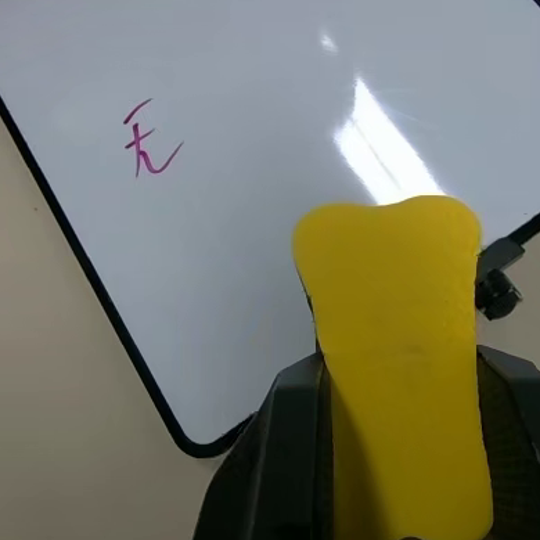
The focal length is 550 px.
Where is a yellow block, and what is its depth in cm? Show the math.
Pixel: (398, 378)
Edge pixels: (384, 206), (408, 538)
Apparent size = √((408 - 384)² + (538 - 206)²) = 333 px
True size ≈ 5.7 cm
Distance = focal length · true size / apparent size = 550 · 5.7 / 333 = 9.4 cm
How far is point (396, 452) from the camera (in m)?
0.09
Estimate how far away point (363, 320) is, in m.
0.10
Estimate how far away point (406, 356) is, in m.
0.09
